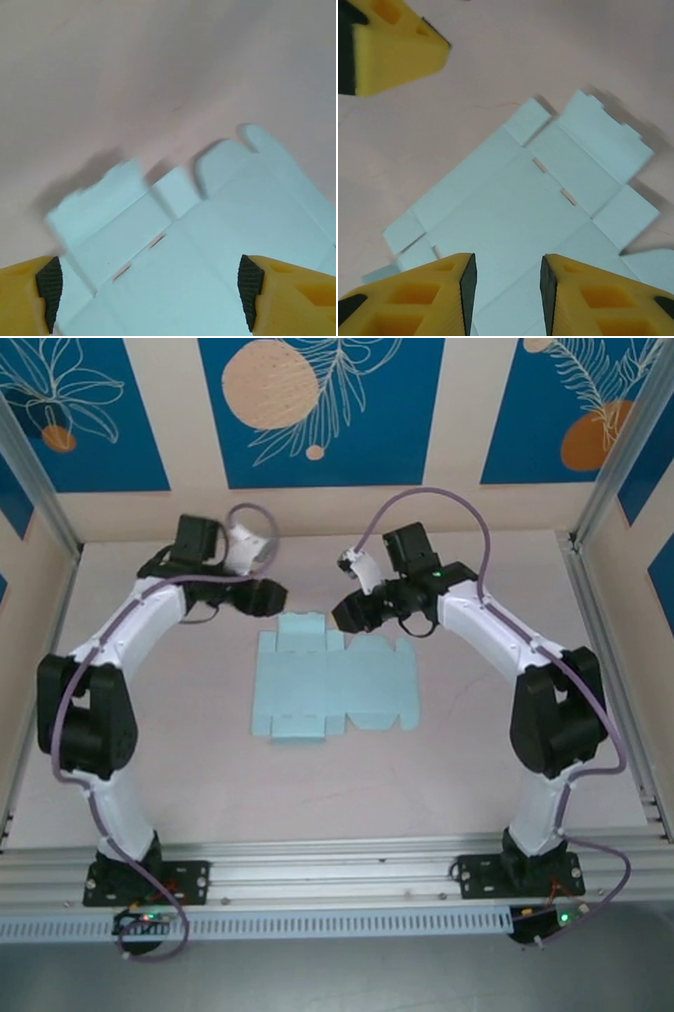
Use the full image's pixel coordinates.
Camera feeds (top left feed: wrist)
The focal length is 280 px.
finger-to-sheet seen at [216, 245] gap: 207 mm
